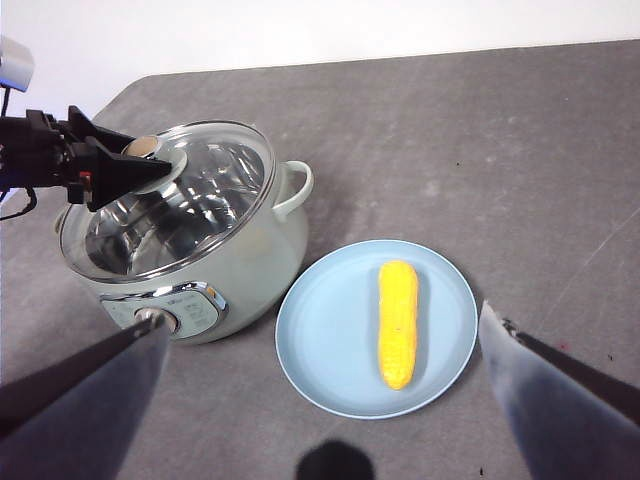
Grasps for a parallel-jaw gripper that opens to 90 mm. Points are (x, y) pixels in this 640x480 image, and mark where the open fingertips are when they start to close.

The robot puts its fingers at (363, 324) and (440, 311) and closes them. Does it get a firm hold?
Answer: Yes

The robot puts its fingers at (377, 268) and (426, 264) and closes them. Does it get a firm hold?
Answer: No

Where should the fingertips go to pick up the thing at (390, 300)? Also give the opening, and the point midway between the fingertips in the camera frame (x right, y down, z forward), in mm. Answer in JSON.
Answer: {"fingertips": [[372, 330], [429, 328]], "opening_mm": 55, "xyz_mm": [71, 89, 440]}

